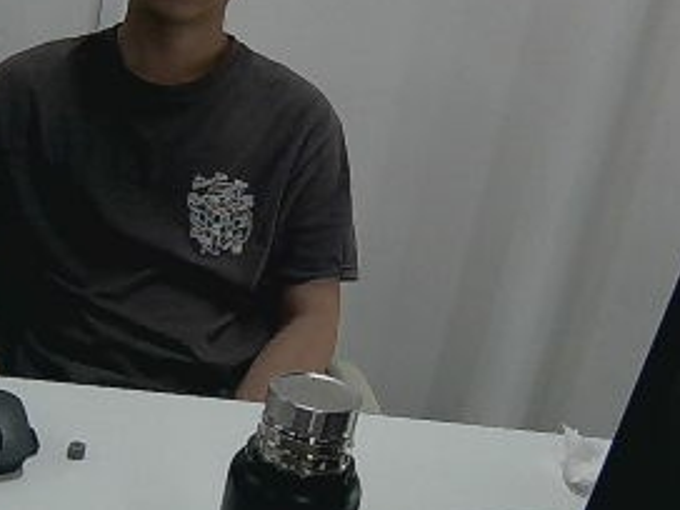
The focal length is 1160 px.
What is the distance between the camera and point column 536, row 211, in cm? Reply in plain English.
Point column 536, row 211 has a depth from the camera of 211.4 centimeters.
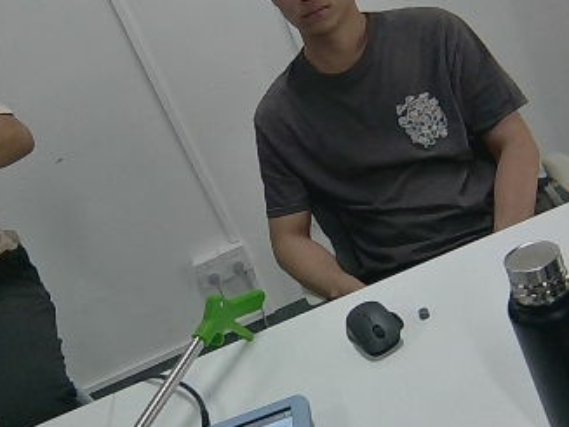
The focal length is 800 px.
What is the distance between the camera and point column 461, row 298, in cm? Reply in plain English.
Point column 461, row 298 has a depth from the camera of 111.0 centimeters.
